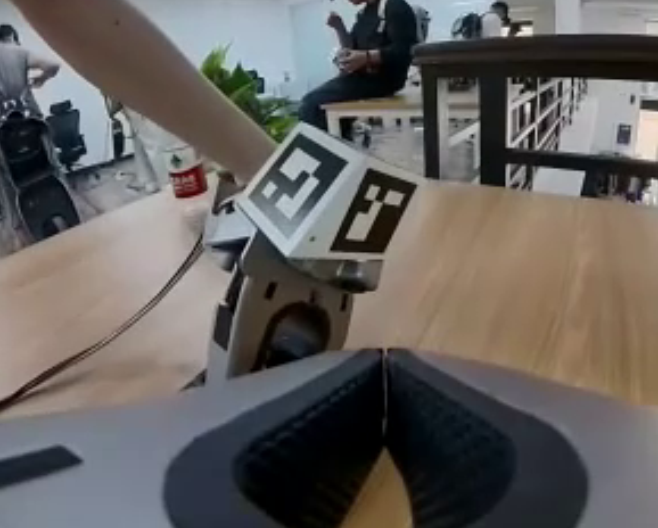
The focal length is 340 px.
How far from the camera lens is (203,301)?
427 millimetres

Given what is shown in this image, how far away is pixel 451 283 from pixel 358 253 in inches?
8.10

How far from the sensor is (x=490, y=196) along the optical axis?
537mm

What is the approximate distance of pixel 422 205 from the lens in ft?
1.80

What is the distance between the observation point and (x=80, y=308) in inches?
17.31

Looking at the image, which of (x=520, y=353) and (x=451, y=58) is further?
(x=451, y=58)

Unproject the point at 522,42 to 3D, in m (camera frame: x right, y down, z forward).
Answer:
(0.359, -0.406, 0.493)

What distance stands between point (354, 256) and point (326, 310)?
0.06 metres

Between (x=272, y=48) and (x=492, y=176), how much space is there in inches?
301.18

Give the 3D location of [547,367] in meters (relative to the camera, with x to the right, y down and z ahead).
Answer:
(0.179, 0.095, 0.260)

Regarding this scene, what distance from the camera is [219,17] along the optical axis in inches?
224.72

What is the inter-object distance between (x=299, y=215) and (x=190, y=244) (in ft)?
1.43

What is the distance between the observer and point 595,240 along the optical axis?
1.248 ft

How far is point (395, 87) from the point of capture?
6.531 ft

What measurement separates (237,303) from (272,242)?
4.2 centimetres

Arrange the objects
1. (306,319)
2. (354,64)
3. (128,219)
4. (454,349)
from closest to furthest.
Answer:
(306,319)
(454,349)
(128,219)
(354,64)

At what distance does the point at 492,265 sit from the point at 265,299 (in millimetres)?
290

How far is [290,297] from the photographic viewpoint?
228 mm

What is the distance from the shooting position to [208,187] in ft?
2.17

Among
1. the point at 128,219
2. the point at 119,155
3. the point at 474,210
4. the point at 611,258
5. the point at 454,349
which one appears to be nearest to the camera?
the point at 454,349

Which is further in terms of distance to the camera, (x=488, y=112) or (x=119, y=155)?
(x=119, y=155)

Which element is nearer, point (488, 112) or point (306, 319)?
point (306, 319)

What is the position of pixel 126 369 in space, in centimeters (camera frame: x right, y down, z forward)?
(-20.8, 11.4, 34.5)
